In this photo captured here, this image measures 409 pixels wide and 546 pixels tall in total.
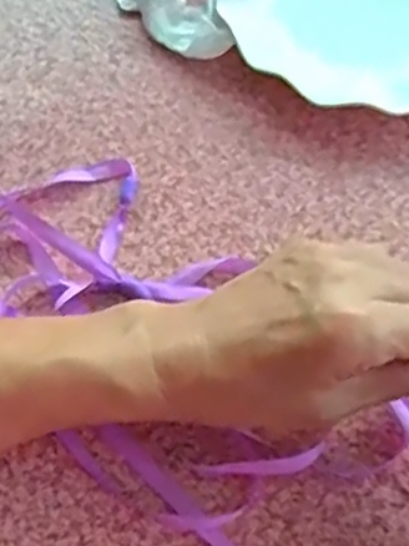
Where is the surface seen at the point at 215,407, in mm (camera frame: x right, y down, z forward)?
(4, 55, 303)

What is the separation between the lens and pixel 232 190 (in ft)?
1.376

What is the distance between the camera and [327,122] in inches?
17.36

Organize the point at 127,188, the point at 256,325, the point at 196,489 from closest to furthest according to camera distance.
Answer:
the point at 256,325
the point at 196,489
the point at 127,188

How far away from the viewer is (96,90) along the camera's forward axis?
445 mm

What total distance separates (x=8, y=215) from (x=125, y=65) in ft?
0.417

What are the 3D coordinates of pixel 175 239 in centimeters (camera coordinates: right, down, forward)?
(-1.7, -1.9, 40.5)

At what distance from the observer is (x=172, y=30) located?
0.453 m

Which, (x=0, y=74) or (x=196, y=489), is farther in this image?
(x=0, y=74)

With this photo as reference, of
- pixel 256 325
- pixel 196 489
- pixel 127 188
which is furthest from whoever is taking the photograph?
pixel 127 188

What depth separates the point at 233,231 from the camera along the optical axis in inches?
16.06

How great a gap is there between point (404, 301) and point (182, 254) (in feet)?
0.469

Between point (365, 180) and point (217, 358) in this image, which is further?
point (365, 180)

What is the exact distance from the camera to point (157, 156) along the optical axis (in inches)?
16.76

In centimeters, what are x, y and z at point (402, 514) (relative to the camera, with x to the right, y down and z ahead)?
(9.1, 11.2, 34.9)

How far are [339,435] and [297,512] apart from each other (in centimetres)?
4.3

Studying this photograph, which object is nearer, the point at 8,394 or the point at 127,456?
the point at 8,394

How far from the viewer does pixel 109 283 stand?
37.9cm

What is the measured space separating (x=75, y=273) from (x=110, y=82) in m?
0.131

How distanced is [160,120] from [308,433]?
0.202 meters

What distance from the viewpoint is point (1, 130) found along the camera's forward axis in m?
0.429

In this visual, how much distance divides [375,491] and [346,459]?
0.064 ft

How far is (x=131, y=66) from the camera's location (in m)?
0.454
